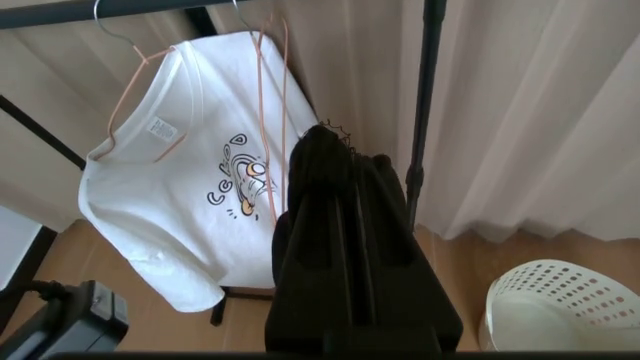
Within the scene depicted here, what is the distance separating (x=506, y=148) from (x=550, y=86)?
205 mm

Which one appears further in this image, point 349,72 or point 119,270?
point 119,270

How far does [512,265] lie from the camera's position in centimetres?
128.3

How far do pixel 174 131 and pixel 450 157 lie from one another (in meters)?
0.750

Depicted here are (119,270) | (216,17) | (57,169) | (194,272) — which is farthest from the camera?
(119,270)

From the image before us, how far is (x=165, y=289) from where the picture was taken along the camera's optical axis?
2.064 feet

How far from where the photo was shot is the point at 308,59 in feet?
2.098

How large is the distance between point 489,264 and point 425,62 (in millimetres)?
1156

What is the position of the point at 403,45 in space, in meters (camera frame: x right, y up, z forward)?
(0.156, 0.250, 0.605)

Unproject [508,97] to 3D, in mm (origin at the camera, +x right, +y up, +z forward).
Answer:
(396, 174, 681)

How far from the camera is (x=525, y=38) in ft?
1.865

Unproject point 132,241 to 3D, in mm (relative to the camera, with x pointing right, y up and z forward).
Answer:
(-303, -99, 529)

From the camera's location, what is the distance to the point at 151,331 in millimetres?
1398

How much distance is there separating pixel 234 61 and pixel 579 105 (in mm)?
705

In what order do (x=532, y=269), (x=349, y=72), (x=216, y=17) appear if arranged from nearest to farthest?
1. (x=216, y=17)
2. (x=349, y=72)
3. (x=532, y=269)

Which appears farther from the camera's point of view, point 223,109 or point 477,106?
point 477,106

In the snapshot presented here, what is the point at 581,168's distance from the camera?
2.941 feet

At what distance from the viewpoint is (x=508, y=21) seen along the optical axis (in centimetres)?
55.8

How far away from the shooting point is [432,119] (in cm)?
86.3

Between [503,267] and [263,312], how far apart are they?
98.2cm

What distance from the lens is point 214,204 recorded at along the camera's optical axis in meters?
0.675

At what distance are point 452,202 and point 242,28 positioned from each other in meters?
0.864

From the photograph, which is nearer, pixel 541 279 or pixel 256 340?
pixel 541 279
